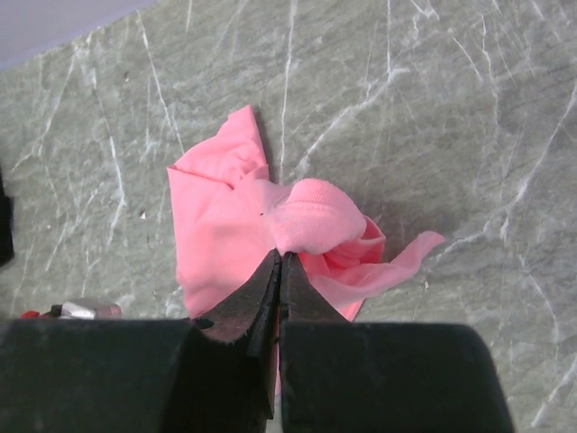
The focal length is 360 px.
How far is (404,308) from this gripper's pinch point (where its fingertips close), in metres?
0.261

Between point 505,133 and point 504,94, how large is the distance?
0.040 metres

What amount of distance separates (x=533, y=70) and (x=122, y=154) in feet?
1.639

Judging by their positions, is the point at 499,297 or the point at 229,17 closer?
the point at 499,297

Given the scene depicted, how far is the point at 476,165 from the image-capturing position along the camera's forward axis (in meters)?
0.352

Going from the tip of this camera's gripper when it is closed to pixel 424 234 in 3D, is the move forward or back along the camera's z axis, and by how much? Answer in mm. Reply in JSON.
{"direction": "forward", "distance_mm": 211}

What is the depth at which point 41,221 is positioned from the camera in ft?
1.756

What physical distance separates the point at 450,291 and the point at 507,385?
0.329 ft

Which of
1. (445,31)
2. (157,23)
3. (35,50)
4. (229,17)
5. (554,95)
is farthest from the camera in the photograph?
(35,50)

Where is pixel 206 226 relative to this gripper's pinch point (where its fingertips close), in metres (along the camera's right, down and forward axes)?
(-0.100, -0.004, 0.265)

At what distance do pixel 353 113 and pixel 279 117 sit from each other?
87 millimetres

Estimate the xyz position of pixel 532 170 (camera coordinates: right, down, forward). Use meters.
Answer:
(0.227, -0.043, 0.337)

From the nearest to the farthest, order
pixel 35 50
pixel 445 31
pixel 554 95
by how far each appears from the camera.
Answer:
pixel 554 95 < pixel 445 31 < pixel 35 50

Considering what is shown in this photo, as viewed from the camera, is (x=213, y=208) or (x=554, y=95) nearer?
(x=554, y=95)

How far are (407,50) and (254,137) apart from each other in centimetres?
19.1

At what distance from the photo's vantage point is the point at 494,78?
35.0 centimetres

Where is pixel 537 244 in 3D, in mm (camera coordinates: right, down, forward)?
(230, 28, 333)

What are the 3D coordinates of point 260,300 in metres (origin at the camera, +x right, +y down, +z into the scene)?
(-0.009, 0.022, 0.091)

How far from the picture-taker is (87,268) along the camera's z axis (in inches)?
19.85

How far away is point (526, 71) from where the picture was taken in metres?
0.341

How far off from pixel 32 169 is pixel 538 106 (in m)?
0.677

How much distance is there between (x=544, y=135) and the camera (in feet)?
1.097

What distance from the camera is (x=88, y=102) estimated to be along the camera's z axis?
0.515 m

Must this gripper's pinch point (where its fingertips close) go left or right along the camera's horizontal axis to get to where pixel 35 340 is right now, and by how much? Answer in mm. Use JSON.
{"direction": "left", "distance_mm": 19}

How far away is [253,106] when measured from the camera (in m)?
0.431

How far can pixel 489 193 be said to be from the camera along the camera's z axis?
13.67 inches

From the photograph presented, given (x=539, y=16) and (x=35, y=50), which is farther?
(x=35, y=50)
